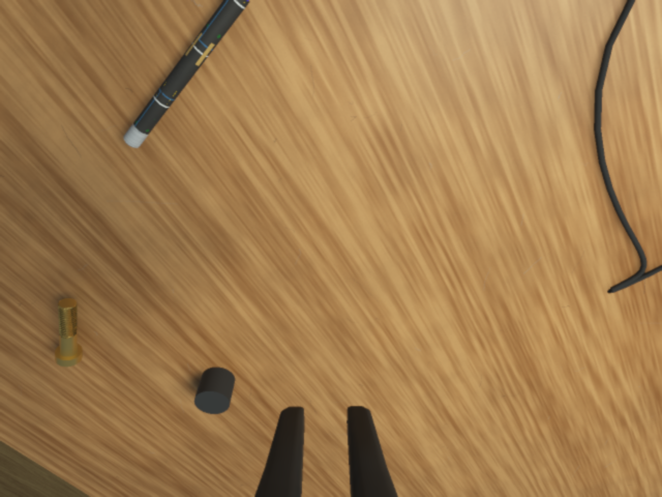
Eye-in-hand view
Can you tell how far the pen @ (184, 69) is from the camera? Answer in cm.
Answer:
Around 23.2 cm.
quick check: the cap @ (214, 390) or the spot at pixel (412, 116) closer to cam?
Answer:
The spot at pixel (412, 116) is in front.
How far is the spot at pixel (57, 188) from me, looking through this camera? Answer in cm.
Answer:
Approximately 27.9 cm.
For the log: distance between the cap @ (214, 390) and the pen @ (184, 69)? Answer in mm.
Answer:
235 mm
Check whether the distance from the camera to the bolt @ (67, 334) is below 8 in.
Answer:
no
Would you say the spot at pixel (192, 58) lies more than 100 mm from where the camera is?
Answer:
yes
